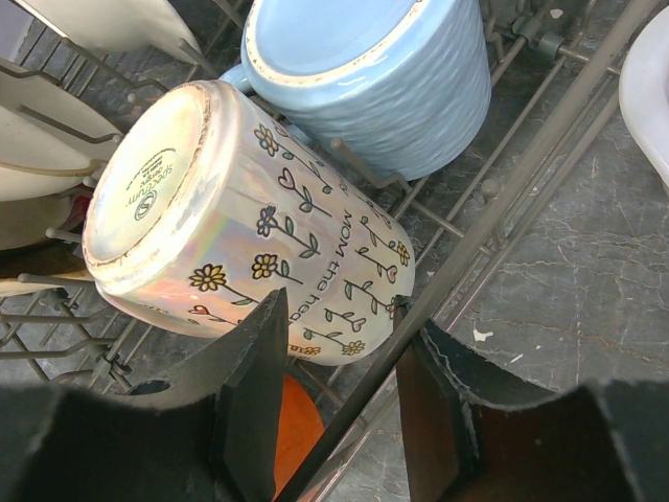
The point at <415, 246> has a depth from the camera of 11.1 in.
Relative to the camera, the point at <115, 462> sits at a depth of 1.7 in.
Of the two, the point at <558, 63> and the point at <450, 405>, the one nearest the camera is the point at <450, 405>.
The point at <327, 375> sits 11.2 in from the camera.
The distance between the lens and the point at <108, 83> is 16.3 in.
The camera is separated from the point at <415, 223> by 11.2 in.
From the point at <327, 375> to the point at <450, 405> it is 9.0 in.
